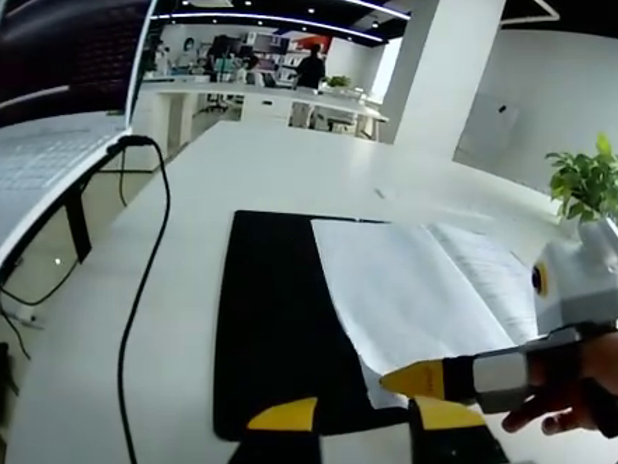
Report the depth value at the point at <435, 171>. [m]

0.90 m

Distance from the point at <597, 131> to the point at <545, 114> in m?

0.67 m

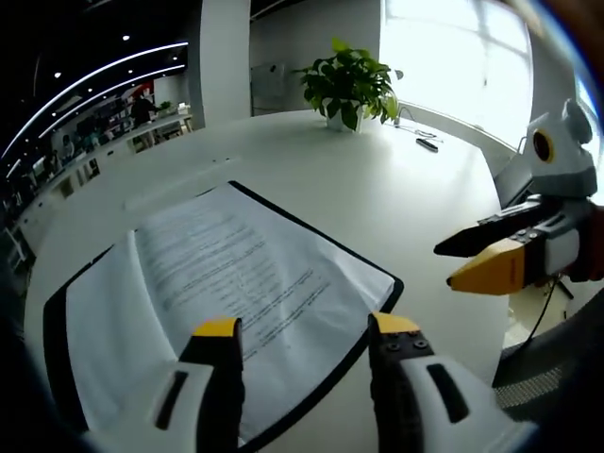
Report the depth value at the point at <459, 129>. [m]

1.37 m

Distance from the point at <329, 273> to the point at <459, 129> in m?

2.18 m

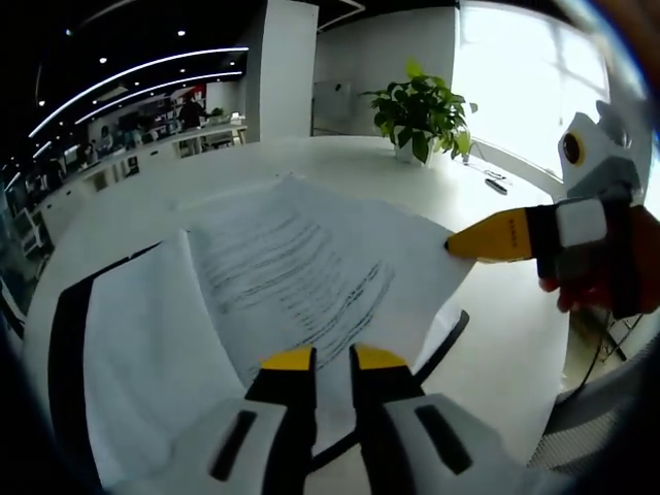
Report the depth value at the point at <365, 173>. [m]

0.52 m

Distance from the point at <188, 187> to the point at <327, 76> in m?

3.44 m

